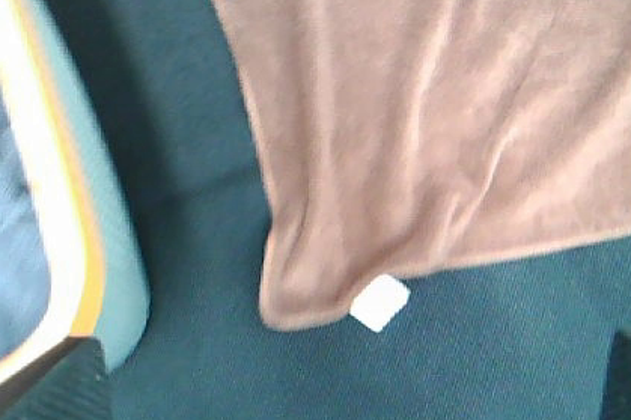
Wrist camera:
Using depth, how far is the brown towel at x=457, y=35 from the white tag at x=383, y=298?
18.5 cm or so.
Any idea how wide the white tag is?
Best guess: 2.3 cm.
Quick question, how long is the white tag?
Around 3.4 cm long.
